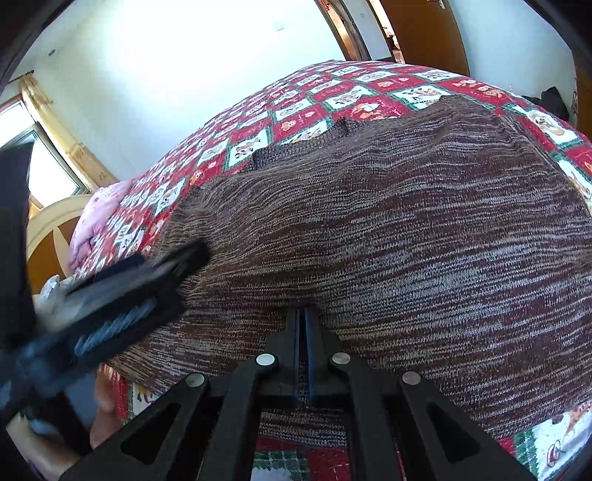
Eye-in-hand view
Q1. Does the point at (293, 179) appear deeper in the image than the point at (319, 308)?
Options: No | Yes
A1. Yes

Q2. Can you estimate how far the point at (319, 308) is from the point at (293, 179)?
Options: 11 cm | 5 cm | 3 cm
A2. 11 cm

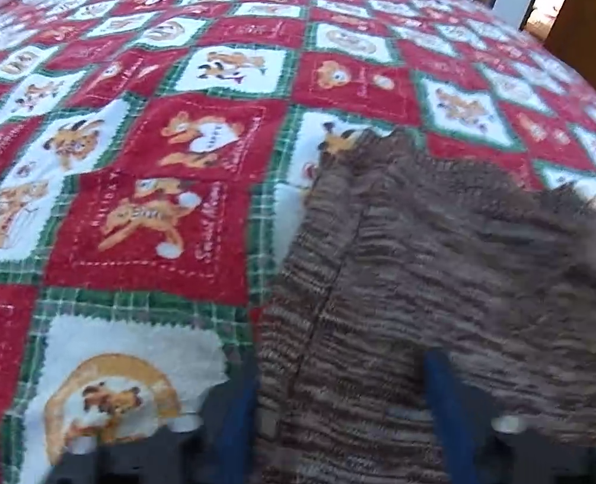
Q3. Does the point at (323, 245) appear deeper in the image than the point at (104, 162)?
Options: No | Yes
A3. No

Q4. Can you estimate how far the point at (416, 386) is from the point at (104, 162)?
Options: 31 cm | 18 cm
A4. 18 cm

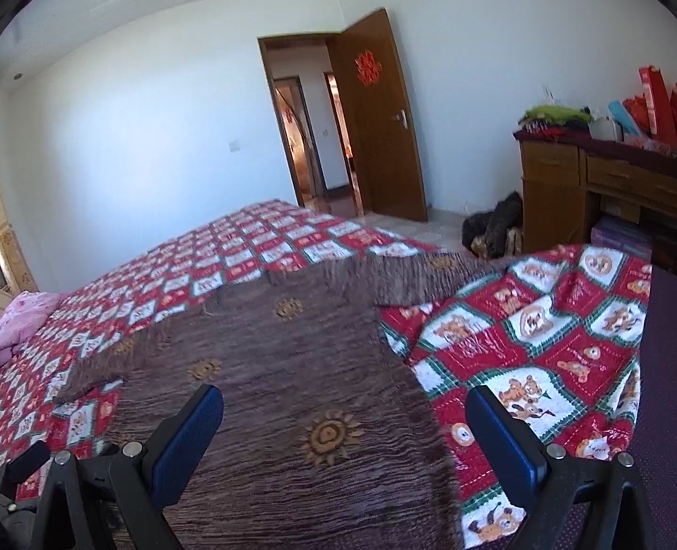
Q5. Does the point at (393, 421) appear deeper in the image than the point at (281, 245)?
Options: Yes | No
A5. No

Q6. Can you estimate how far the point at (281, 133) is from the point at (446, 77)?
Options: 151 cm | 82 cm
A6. 151 cm

